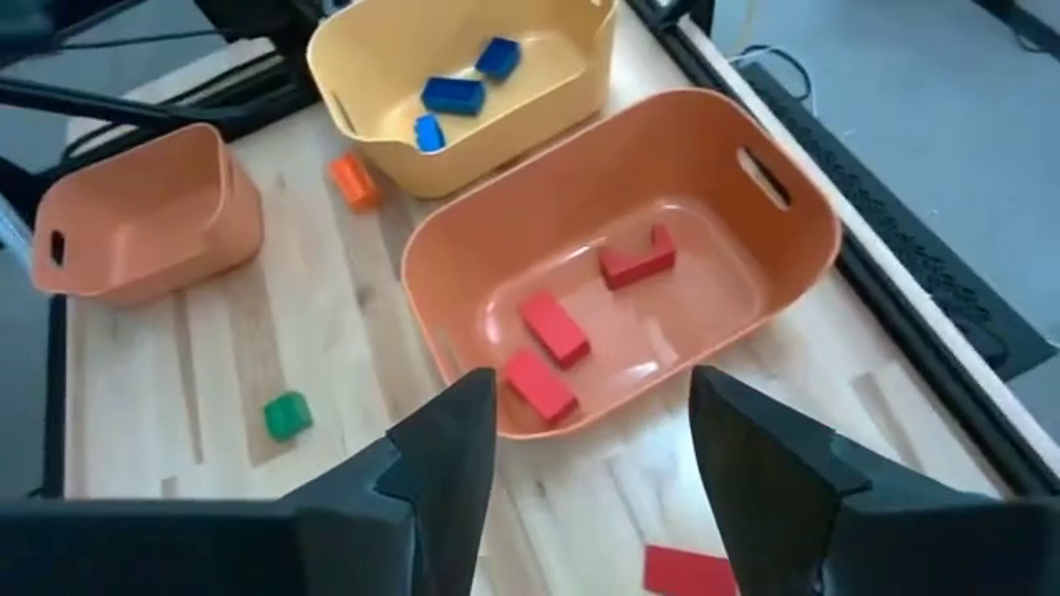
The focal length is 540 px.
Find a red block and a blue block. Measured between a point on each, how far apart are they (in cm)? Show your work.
Red block: at (557, 331), depth ≈ 43.6 cm
Blue block: at (454, 96), depth ≈ 57.1 cm
Offset across the image ≈ 26.6 cm
Depth offset = 57.1 − 43.6 = 13.5 cm
Distance = √(offset across the image² + depth offset²) = √(26.6² + 13.5²) = 29.8 cm
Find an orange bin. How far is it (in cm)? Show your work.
Pixel: (679, 166)
Opposite edges: (553, 147), (681, 368)
Span in pixels = √((681 − 553)² + (368 − 147)²) = 255 px
Real span ≈ 20.3 cm
Distance = focal length × real span ÷ span in pixels = 540 × 20.3 ÷ 255 = 43.0 cm
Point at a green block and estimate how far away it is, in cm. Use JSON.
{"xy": [289, 419], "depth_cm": 46.6}
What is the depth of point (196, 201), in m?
0.615
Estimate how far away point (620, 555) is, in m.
0.391
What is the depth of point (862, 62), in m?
1.573
